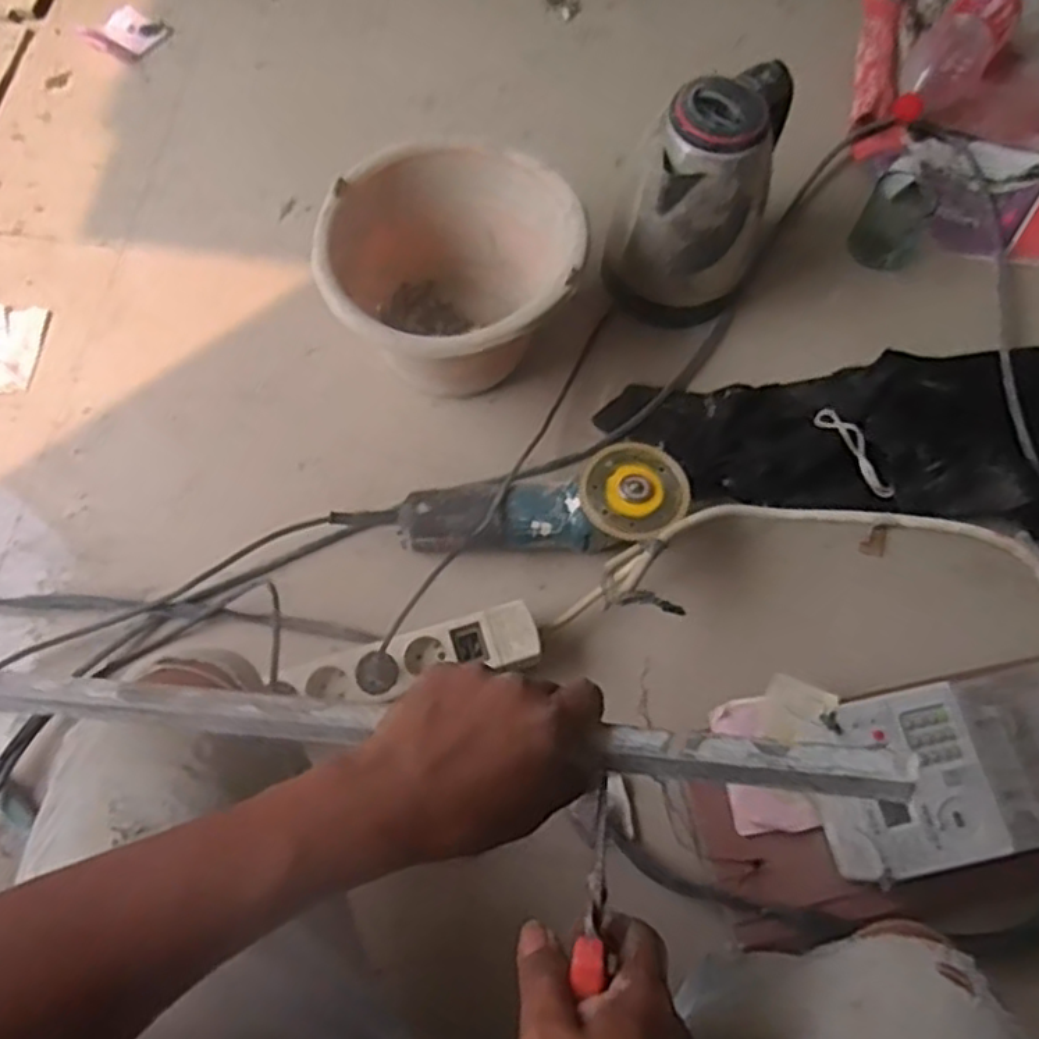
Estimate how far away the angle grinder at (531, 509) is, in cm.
82.2
